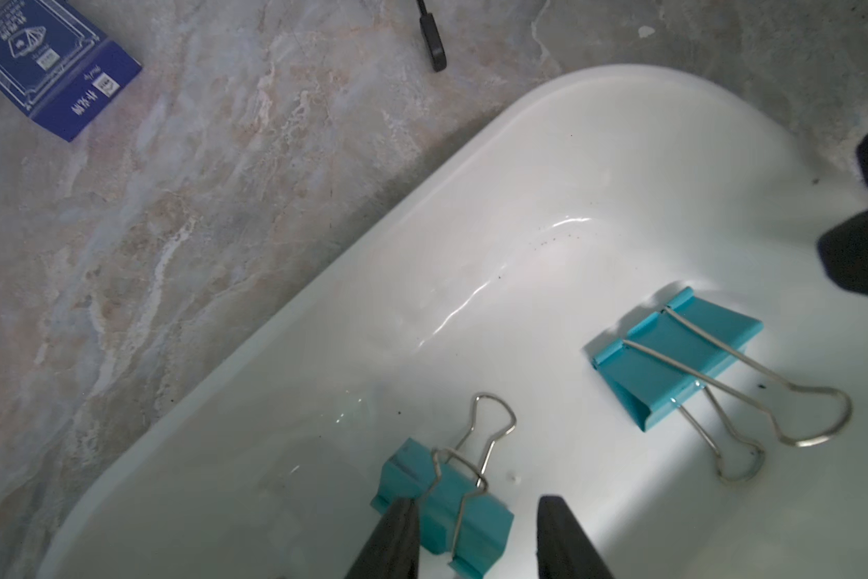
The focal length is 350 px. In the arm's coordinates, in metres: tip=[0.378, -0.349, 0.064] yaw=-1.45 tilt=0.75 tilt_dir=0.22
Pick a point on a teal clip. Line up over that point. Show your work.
Teal clip: pixel (443, 511)
Going straight down, the gripper lands at: (487, 484)
Gap right in the picture ≈ -0.016 m
Gap up in the picture ≈ -0.007 m
Picture right, in the arm's axes = (cos(yaw), sin(yaw)) = (cos(-1.45), sin(-1.45)) = (0.121, -0.993)
Picture up, in the arm's axes = (-sin(yaw), cos(yaw)) = (0.993, 0.121)
Move = gap right · picture right + gap up · picture up = -0.016 · (0.121, -0.993) + (-0.007) · (0.993, 0.121) = (-0.009, 0.015) m
Goal = tip + move = (0.378, -0.349) + (-0.009, 0.015) = (0.369, -0.334) m
Distance to move = √((-0.009)² + 0.015²) = 0.017 m
Lined up before the move (within 0.02 m)? 0.017 < 0.02, so yes
